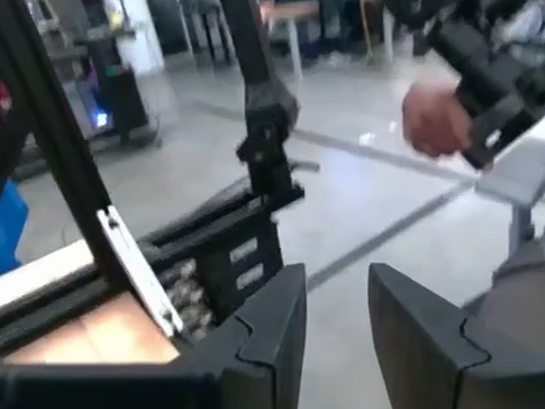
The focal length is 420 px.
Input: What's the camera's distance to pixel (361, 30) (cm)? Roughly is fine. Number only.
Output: 509
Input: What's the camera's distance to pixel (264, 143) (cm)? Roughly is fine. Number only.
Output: 59
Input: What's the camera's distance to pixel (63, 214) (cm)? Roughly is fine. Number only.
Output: 265
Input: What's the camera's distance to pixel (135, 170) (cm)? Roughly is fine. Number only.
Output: 320
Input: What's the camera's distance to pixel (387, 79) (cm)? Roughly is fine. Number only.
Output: 437
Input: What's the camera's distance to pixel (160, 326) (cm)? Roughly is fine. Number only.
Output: 44
